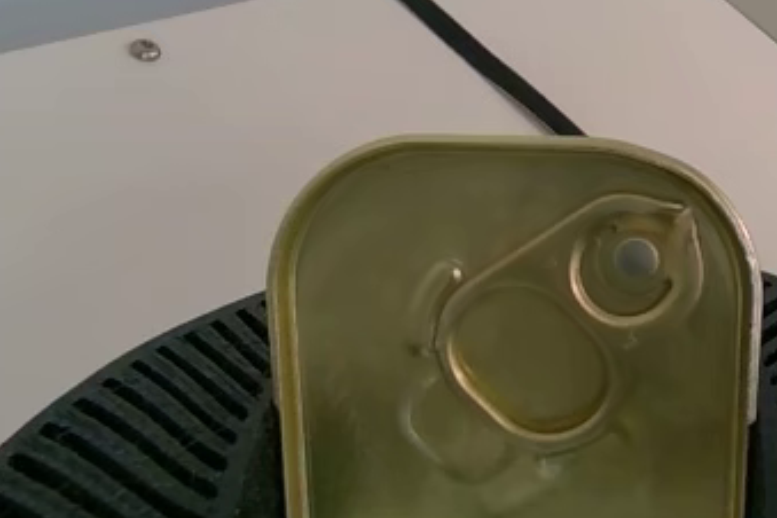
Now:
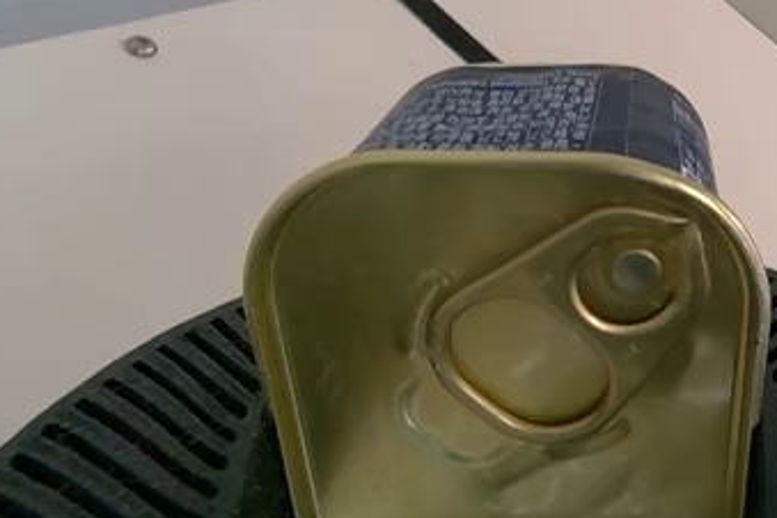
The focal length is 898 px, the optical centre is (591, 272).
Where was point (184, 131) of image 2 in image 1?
[188, 135]
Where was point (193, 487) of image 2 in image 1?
on the gripper
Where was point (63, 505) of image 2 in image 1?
on the gripper
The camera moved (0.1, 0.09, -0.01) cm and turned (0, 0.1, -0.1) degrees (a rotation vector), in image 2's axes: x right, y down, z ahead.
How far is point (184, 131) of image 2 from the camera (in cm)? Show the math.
Same point in image 1: (188, 135)
Lens distortion: small
Without the rotation = (188, 135) rotated by (0, -0.1, 0.1) degrees = (186, 134)
Parallax in y = 134 - 131 = 3 px, too small to triangulate
Depth ≈ 40.5 cm
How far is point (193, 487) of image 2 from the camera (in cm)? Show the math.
Same point in image 1: it moves with the camera, so can't triangulate
Depth ≈ 9.2 cm
